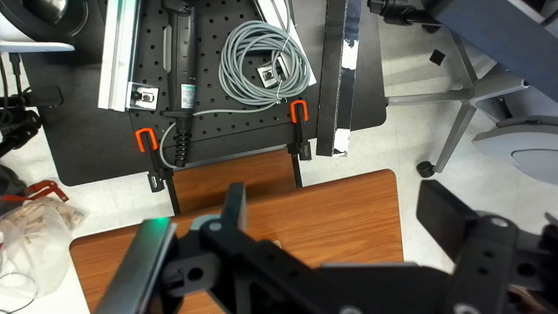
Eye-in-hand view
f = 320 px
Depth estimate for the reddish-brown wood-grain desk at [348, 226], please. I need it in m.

Approximately 0.62 metres.

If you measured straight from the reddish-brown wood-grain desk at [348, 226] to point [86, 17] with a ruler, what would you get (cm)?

Approximately 57 centimetres.

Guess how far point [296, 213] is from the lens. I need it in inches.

Approximately 23 inches.

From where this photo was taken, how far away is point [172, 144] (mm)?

Approximately 546 millimetres.

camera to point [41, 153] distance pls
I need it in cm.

Approximately 118 centimetres.

